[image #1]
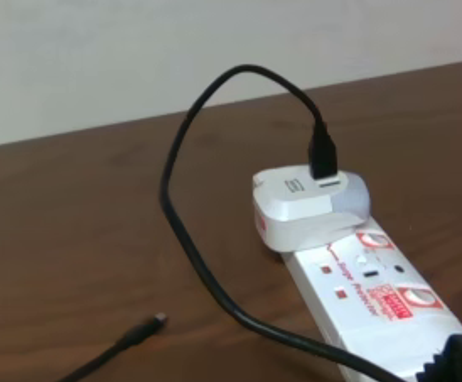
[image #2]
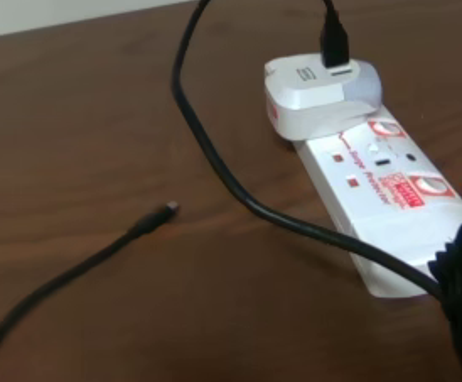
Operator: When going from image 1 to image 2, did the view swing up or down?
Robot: down
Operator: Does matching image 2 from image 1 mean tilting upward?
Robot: no
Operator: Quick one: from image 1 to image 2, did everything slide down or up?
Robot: up
